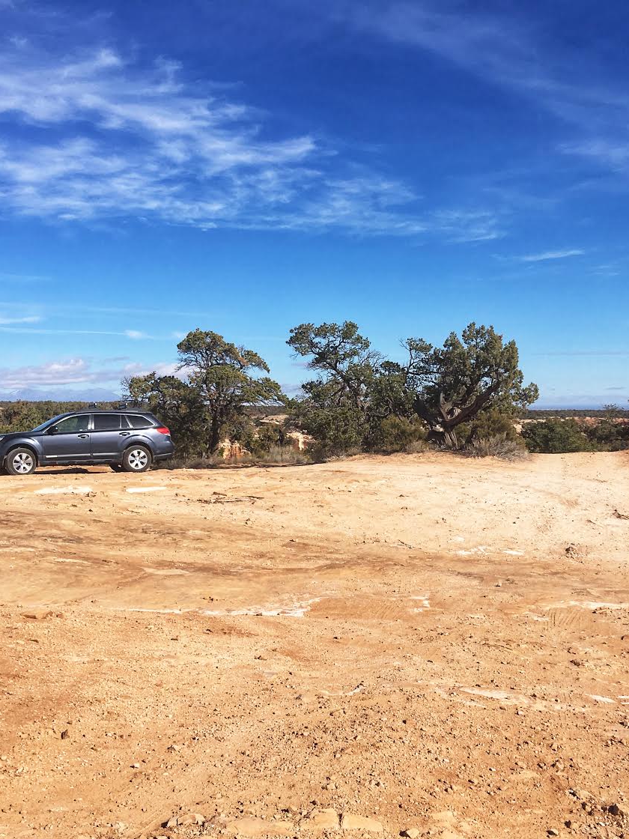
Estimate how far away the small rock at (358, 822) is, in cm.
386.7
